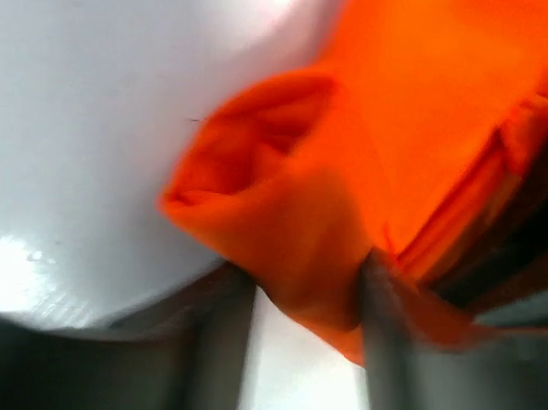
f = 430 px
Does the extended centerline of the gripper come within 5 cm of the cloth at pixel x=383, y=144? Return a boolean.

True

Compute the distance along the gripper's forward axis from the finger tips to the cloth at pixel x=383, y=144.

About 0.030 m, forward only.

